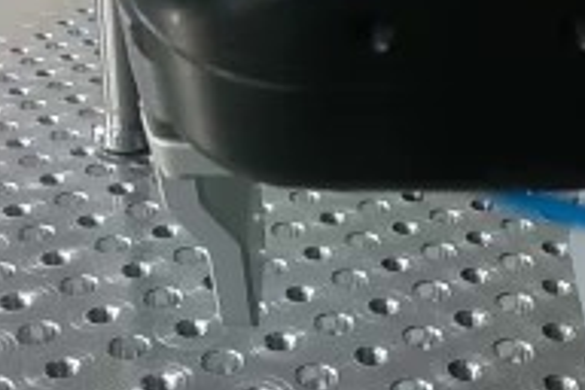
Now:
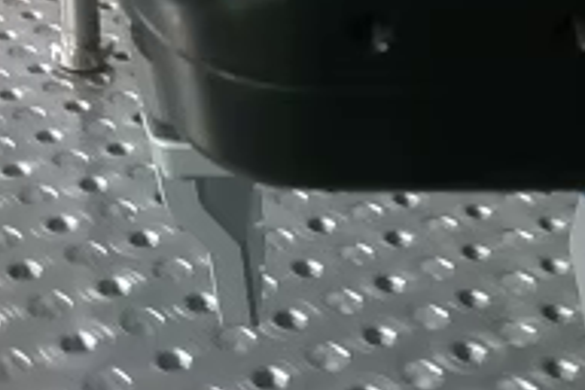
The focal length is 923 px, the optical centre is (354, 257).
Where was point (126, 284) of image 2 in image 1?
[174, 380]
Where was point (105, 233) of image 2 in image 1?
[150, 323]
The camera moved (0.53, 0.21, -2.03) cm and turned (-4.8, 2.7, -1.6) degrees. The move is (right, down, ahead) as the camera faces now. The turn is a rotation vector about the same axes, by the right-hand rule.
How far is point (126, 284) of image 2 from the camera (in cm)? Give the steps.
Same point in image 1: (174, 380)
Lens distortion: small
Without the rotation = (174, 380) rotated by (4.8, -2.7, 1.6) degrees = (128, 297)
Parallax in y = 297 - 284 = 13 px
Pixels from centre = 297 - 257 = 40 px
Depth = (focal length × move down - pixels from centre × move ahead) / parallax = (923 × 0.21 - 40 × (-2.03)) / 13 = (193.83 - (-81.2)) / 13 = 275.03 / 13 = 21.2 cm
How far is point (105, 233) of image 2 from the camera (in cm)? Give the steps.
Same point in image 1: (150, 323)
Lens distortion: small
Without the rotation = (150, 323) rotated by (4.8, -2.7, 1.6) degrees = (104, 239)
Parallax in y = 239 - 233 = 6 px, too small to triangulate
Depth ≈ 22.2 cm
